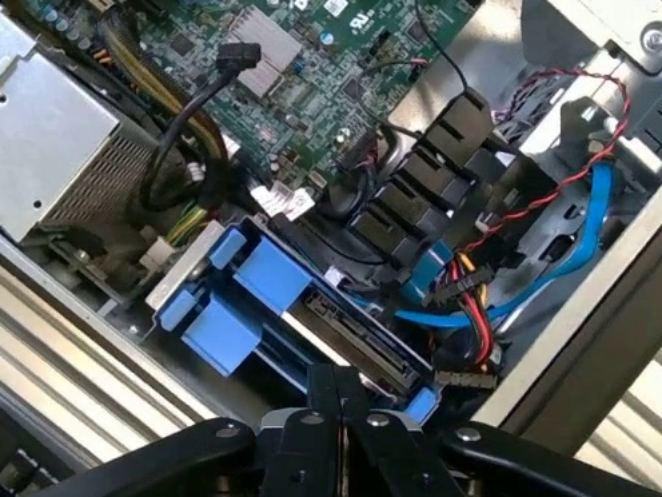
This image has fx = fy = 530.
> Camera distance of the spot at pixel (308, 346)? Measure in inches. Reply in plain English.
Somewhere near 10.5 in.
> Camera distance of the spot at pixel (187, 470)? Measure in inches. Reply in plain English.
Somewhere near 3.6 in.
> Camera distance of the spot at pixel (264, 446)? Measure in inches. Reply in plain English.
Somewhere near 4.2 in.
